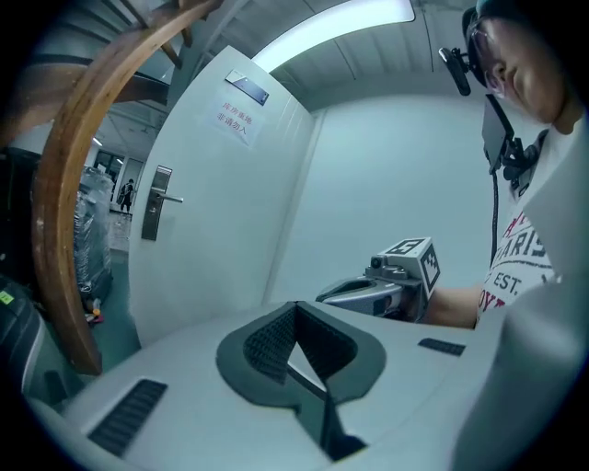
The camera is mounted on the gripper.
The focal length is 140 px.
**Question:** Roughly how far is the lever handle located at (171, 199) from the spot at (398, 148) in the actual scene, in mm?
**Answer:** That's roughly 1232 millimetres.

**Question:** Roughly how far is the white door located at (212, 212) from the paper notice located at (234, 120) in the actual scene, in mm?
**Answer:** That's roughly 547 millimetres.

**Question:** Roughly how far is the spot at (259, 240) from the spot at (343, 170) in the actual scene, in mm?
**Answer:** That's roughly 745 millimetres.

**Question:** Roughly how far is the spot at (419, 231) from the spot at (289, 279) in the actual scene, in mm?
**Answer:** That's roughly 854 millimetres.

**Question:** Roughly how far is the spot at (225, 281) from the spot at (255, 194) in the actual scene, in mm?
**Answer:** That's roughly 597 millimetres.

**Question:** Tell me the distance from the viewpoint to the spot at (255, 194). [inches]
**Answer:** The camera is 33.5 inches from the spot at (255, 194).

